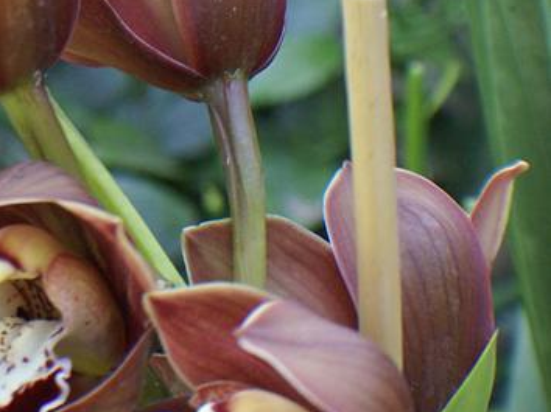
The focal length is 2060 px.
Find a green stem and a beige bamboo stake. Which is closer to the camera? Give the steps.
Green stem: at (240, 174), depth ≈ 29.4 cm
Beige bamboo stake: at (374, 160), depth ≈ 26.3 cm
Depths: 26.3 < 29.4
Closer to the camera: beige bamboo stake
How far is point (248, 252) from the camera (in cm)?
28.3
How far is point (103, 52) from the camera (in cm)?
30.1
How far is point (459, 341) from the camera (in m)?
0.286
